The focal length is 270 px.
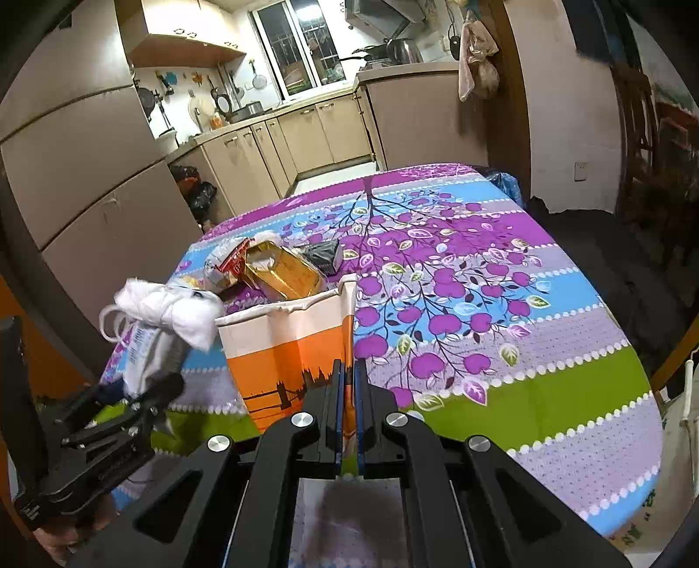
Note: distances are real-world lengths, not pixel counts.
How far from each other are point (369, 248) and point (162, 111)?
208.9cm

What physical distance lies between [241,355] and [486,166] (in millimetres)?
1386

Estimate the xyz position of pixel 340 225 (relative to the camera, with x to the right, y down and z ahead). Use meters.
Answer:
(-0.011, -0.098, 0.358)

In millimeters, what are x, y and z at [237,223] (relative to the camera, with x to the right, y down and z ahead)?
(-233, -153, 510)

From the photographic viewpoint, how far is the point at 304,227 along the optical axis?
0.388 metres

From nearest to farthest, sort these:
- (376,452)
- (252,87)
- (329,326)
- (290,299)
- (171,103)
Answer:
(376,452) < (329,326) < (290,299) < (171,103) < (252,87)

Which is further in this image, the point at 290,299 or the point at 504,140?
the point at 504,140

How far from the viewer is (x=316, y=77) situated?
88.22 inches

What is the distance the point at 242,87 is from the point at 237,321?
3260 mm

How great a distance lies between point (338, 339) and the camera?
0.392 ft

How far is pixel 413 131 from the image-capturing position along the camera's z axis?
100.3cm

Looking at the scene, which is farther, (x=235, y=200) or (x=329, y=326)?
(x=235, y=200)

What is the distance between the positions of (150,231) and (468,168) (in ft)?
2.855

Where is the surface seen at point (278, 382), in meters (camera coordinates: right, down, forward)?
(-0.032, 0.039, 0.116)

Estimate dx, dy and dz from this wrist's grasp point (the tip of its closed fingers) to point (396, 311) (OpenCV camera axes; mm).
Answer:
(38, -25, 91)

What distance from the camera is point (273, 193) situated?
1.863 meters

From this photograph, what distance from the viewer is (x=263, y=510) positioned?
4.3cm

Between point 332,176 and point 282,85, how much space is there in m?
1.362

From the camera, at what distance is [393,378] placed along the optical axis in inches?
6.93

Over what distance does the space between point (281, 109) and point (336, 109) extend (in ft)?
1.802

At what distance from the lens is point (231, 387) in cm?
20.7

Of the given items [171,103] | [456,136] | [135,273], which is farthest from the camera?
[171,103]

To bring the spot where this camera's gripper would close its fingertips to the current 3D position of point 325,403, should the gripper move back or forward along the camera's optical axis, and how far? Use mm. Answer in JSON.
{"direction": "back", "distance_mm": 40}

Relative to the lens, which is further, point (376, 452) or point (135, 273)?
point (135, 273)

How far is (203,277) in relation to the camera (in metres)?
0.281

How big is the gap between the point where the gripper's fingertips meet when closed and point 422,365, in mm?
70

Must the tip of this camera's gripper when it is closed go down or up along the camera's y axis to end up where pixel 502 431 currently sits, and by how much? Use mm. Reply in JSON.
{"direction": "down", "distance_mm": 42}
